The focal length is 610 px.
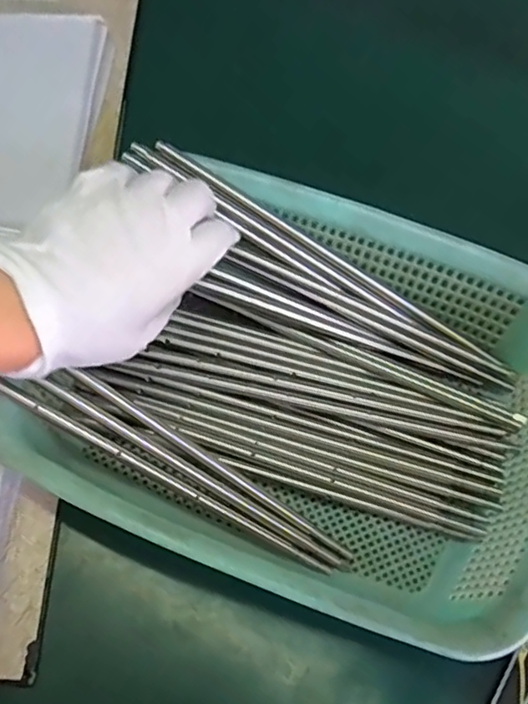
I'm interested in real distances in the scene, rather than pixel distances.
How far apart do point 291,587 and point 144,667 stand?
11.8cm

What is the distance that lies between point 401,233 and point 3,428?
24.7 cm

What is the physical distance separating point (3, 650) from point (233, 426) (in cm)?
18.0

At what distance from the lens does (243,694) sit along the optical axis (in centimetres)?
31.7

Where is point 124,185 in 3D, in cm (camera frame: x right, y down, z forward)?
(-7.2, -8.3, 32.6)

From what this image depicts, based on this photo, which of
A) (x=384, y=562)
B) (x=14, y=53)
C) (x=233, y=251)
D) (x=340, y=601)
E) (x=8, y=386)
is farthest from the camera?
(x=14, y=53)

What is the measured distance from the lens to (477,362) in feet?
1.271

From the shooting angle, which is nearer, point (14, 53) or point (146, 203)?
point (146, 203)

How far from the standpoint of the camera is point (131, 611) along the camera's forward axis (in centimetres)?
33.2

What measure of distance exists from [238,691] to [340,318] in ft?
0.759

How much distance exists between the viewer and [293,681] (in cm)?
31.7

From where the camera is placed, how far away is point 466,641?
0.263m

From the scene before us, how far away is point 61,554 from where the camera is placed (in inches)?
13.59

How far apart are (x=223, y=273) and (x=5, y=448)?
16.5 centimetres

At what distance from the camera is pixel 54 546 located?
0.345 meters

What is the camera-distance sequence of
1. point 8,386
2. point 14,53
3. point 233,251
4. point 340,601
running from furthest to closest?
point 14,53 → point 233,251 → point 8,386 → point 340,601

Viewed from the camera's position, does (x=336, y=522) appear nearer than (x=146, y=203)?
No

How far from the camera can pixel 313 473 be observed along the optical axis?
0.353 meters

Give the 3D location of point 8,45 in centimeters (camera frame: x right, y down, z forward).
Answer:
(-20.2, -23.9, 51.3)

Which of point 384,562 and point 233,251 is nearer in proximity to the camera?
point 384,562

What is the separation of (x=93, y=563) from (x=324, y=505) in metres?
0.141

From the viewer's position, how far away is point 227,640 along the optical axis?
325 mm

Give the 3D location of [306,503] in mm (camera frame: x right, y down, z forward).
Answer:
(25, 92, 363)
